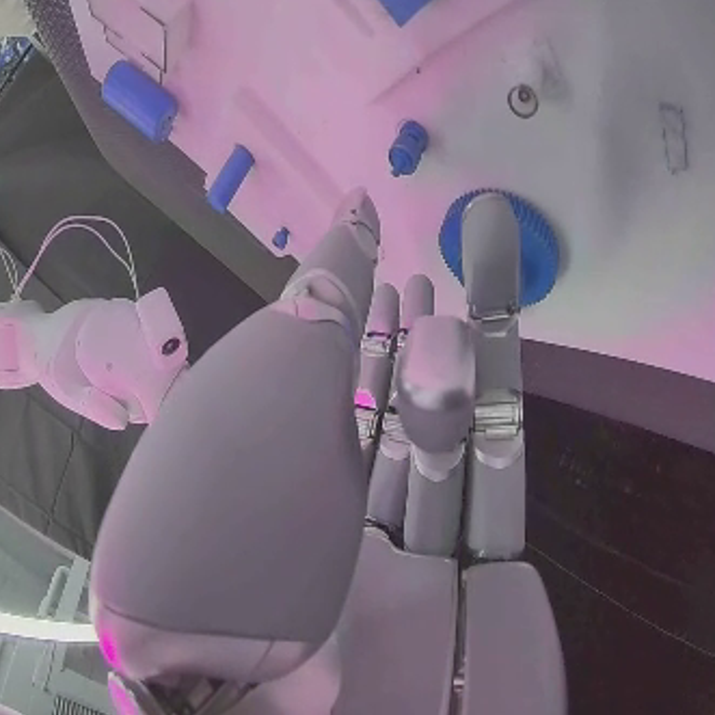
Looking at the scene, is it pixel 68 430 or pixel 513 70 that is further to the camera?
pixel 68 430

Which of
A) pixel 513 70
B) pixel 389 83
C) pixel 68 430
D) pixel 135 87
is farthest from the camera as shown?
pixel 68 430

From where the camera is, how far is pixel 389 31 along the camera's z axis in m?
0.08

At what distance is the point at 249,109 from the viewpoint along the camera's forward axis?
0.461ft

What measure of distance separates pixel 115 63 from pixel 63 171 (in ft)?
3.40

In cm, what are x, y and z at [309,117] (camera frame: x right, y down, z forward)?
(-2.1, -10.2, 13.4)

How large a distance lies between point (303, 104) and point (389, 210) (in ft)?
0.23

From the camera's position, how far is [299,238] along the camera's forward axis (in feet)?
0.80

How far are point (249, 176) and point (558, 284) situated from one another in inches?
8.36

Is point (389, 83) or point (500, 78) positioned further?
point (389, 83)

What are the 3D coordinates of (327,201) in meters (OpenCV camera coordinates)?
(-0.018, -0.081, 0.180)

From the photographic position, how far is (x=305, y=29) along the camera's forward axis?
0.09 metres

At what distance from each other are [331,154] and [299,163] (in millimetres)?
24

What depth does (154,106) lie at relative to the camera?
15.5cm

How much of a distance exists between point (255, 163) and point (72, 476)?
1402mm

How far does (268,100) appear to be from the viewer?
0.14m

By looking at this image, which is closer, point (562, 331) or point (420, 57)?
point (420, 57)

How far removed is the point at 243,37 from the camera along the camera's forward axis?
0.335 ft

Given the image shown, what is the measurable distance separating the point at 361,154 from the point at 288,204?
8.5 centimetres

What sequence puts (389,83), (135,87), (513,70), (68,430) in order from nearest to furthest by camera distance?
(513,70) → (389,83) → (135,87) → (68,430)

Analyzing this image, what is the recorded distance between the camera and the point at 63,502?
0.77 m

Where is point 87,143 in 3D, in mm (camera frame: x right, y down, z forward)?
(-946, -641, 648)

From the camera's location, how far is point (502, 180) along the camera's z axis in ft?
0.36
